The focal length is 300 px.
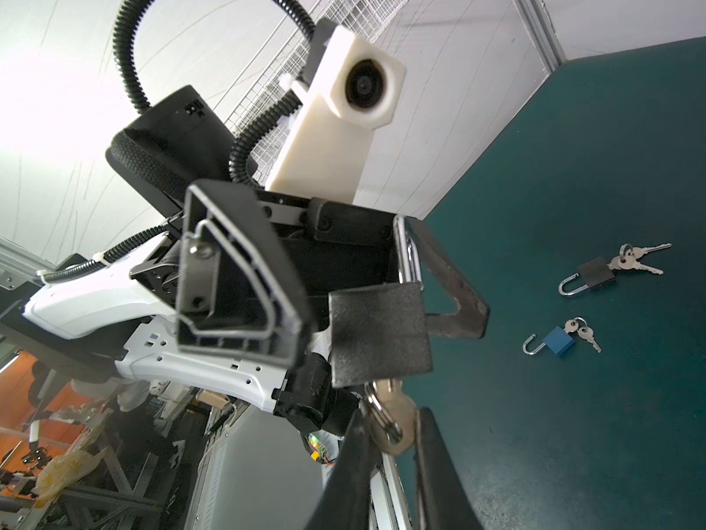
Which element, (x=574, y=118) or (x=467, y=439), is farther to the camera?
(x=574, y=118)

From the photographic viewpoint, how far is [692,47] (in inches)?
14.59

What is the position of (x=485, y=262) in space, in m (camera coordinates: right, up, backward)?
(0.220, 0.004, -0.465)

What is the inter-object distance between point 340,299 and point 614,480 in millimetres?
300

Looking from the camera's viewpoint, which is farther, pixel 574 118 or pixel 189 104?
pixel 574 118

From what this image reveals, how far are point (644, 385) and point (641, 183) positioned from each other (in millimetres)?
244

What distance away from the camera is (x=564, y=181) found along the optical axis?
427 millimetres

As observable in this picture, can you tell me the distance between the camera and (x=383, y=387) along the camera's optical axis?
0.10m

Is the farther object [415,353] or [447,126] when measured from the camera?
[447,126]

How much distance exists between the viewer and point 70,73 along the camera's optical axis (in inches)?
21.26

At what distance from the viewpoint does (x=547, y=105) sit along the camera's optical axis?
56.1 centimetres

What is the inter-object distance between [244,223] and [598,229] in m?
0.43

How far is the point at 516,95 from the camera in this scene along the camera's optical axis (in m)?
0.64

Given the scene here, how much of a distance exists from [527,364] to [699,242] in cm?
20.8

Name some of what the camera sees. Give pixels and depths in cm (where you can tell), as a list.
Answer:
- key (399, 436): 8.1 cm
- black padlock (378, 330): 9.5 cm
- silver shackle (406, 252)

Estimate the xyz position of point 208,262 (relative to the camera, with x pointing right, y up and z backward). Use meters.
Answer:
(-0.054, 0.001, -0.122)

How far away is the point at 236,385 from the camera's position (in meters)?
0.42

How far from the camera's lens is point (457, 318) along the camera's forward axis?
0.13m
